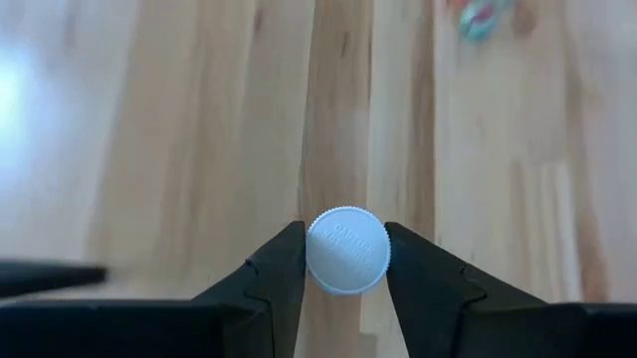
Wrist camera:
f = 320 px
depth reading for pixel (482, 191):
20.4 centimeters.
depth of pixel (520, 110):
21.4 centimeters.
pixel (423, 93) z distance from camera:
21.8 centimeters.
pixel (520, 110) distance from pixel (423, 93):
6.5 centimeters.
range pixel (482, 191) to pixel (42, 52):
32.2 centimeters.
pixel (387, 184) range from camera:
20.6 centimeters.
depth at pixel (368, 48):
22.7 centimeters.
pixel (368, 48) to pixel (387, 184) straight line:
9.8 centimeters.
